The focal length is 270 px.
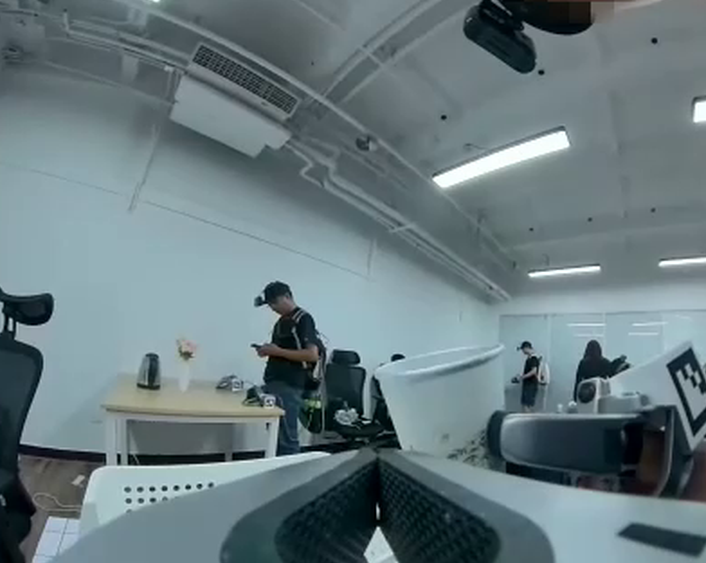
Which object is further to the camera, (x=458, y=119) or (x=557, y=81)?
(x=458, y=119)

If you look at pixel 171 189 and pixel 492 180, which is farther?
pixel 492 180

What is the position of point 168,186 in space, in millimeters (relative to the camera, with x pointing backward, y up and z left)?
(-2155, 868, 1638)

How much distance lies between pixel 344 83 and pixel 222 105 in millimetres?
1078

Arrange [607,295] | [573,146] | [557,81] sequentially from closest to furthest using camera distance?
[557,81] → [573,146] → [607,295]

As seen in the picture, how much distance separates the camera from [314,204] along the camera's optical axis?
313.9 cm

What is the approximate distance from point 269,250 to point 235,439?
1.870m

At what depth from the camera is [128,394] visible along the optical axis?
48.14 inches

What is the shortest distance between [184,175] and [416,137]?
8.105 ft

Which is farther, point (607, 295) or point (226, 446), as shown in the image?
point (607, 295)

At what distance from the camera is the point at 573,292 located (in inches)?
172.18

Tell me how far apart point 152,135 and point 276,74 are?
1.273 metres

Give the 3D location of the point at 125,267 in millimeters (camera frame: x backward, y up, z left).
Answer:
(-1870, 151, 1831)

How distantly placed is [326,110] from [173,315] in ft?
7.798

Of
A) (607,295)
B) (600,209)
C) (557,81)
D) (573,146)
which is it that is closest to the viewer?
(557,81)

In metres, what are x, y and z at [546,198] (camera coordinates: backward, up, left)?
(-3.386, 1.284, -2.806)

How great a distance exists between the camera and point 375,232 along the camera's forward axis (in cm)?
372.4

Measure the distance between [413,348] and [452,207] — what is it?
226.5 centimetres

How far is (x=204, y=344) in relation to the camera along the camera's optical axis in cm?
219.2

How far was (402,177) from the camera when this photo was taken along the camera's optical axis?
3.410 metres

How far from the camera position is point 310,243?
305.0cm

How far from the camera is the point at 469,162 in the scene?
2.160 m

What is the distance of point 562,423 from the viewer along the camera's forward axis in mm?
105
